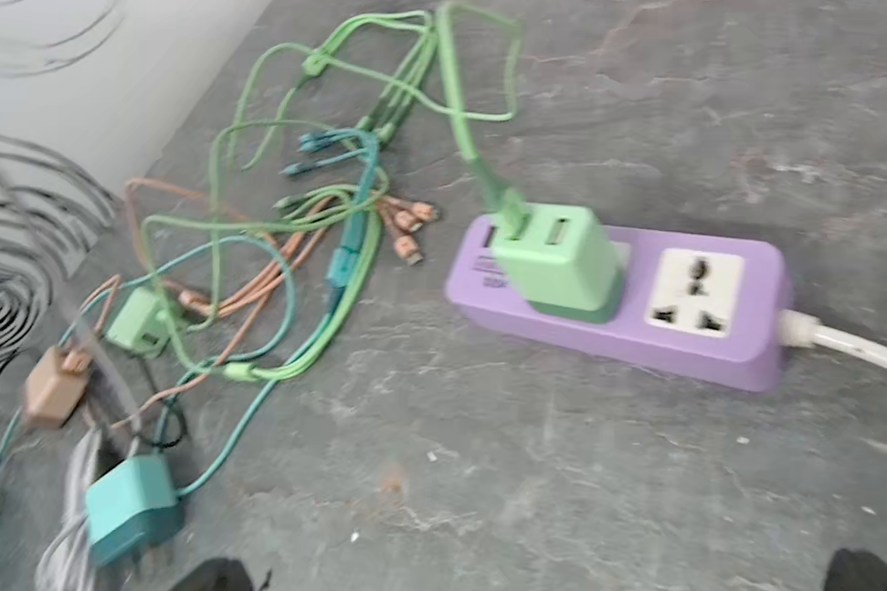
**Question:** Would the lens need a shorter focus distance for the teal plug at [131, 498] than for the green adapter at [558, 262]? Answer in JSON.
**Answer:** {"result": "no"}

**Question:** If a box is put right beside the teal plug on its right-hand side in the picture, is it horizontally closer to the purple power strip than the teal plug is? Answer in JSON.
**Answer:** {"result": "yes"}

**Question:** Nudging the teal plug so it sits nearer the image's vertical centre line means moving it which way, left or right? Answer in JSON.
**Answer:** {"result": "right"}

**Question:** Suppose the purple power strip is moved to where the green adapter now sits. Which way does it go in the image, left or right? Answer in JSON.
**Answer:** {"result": "left"}

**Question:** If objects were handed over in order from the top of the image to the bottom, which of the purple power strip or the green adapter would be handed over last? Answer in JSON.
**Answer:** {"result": "the purple power strip"}

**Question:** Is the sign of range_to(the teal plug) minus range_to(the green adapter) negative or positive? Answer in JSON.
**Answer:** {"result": "positive"}

